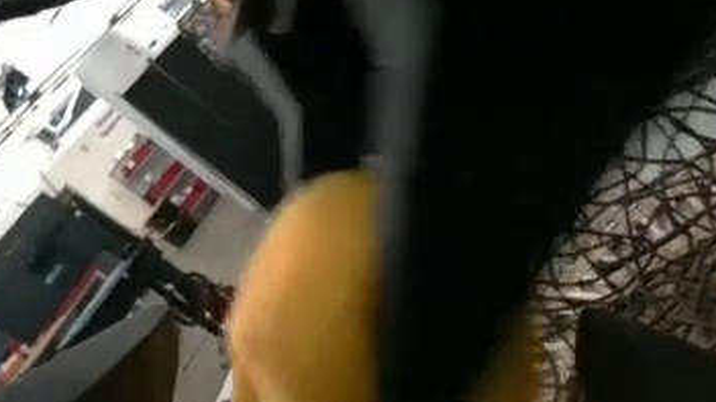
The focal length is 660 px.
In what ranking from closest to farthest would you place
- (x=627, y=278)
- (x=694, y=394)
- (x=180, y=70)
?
1. (x=694, y=394)
2. (x=627, y=278)
3. (x=180, y=70)

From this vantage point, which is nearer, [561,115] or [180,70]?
[561,115]

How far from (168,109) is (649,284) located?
15.058 feet

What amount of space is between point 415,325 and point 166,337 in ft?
0.121

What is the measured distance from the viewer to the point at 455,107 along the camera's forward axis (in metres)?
0.086

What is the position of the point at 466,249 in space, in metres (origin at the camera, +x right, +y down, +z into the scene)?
(0.015, 0.007, 0.091)

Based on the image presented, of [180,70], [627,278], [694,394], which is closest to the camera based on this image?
[694,394]

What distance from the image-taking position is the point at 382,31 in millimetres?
91

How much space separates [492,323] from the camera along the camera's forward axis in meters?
0.094

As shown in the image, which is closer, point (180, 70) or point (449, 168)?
point (449, 168)

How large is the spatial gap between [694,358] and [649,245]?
396 millimetres

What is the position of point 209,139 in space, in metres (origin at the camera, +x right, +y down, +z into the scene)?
(-1.086, -0.442, 4.757)

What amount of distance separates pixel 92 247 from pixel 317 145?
3240 mm

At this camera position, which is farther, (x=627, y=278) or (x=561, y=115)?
(x=627, y=278)

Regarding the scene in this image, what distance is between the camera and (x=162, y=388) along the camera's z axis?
0.311 ft

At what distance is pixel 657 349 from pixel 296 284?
5.1cm

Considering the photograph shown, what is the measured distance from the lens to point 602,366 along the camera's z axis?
3.91 inches

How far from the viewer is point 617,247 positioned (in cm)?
47.7

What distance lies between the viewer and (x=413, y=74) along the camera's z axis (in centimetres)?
8.4

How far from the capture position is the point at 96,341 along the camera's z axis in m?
0.087

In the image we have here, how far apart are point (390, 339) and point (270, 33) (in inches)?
3.35

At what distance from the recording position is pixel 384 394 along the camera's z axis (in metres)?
0.095

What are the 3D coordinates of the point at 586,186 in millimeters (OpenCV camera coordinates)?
(31, -2, 93)
